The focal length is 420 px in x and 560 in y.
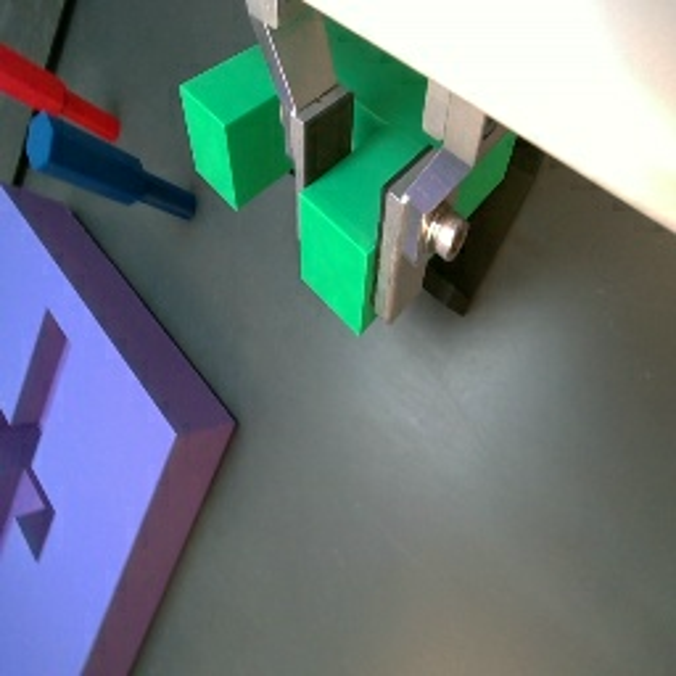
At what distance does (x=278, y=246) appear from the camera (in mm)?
259

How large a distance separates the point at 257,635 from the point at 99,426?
138 millimetres

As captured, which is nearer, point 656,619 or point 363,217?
point 363,217

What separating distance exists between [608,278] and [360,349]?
121mm

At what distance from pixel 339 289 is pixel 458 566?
129 millimetres

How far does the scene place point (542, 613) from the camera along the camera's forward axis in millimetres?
190

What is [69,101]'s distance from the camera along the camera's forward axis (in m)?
0.294

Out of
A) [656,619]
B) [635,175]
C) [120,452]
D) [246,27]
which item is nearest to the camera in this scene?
[635,175]

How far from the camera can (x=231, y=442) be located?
0.271 m

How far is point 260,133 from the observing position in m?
0.177

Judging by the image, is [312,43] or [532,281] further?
[532,281]

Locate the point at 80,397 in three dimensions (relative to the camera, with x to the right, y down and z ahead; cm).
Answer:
(-15.7, 2.7, 25.8)

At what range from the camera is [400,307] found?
0.143m

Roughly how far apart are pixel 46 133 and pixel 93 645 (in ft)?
0.722

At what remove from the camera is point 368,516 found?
0.750 feet

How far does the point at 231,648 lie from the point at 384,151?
247mm

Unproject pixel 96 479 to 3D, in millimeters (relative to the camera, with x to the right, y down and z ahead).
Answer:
(-142, 63, 249)

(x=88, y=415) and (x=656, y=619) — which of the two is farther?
(x=88, y=415)

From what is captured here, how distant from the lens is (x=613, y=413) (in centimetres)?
18.0

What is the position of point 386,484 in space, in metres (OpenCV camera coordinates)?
(0.031, 0.058, 0.224)

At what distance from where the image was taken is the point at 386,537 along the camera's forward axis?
0.224 metres

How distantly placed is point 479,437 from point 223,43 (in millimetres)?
253

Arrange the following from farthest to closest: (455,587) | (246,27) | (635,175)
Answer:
(246,27) → (455,587) → (635,175)
